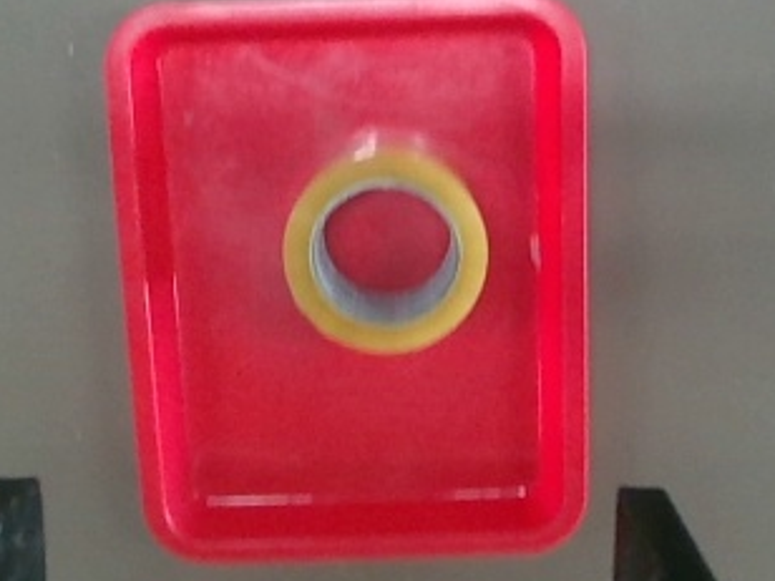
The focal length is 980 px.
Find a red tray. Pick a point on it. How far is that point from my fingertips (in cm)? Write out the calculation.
Where the fingertips would meet: pixel (337, 509), depth ≈ 16.4 cm
Red tray: pixel (386, 416), depth ≈ 60.2 cm
Forward = object depth - fingertip depth = 60.2 - 16.4 = 43.8 cm
Right of the fingertips ≈ 0.1 cm
Down from the fingertips ≈ 10.2 cm
Total distance = sqrt(forward^2 + right^2 + down^2) = sqrt(43.8^2 + 0.1^2 + 10.2^2) = 45.0 cm
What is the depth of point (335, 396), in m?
0.600
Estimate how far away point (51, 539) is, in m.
0.618
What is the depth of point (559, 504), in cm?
58.8
